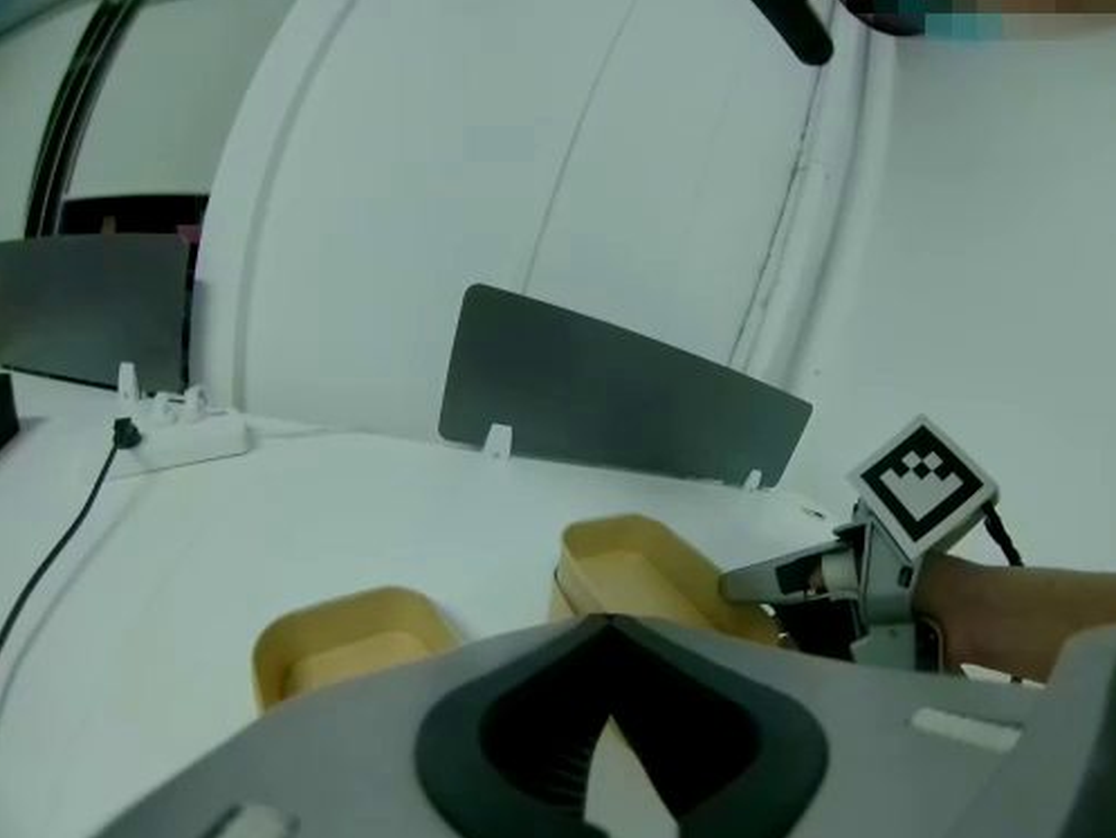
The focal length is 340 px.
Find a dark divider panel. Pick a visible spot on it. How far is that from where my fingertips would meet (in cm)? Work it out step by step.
Where the fingertips would meet: pixel (628, 604), depth ≈ 11.0 cm
Dark divider panel: pixel (620, 392), depth ≈ 56.3 cm
Forward = object depth - fingertip depth = 56.3 - 11.0 = 45.3 cm
Right of the fingertips ≈ 1.8 cm
Down from the fingertips ≈ -14.9 cm
Distance = √(forward² + right² + down²) = √(45.3² + 1.8² + (-14.9)²) = 47.7 cm
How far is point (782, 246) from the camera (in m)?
0.657
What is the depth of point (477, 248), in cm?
49.2
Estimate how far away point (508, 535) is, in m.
0.361
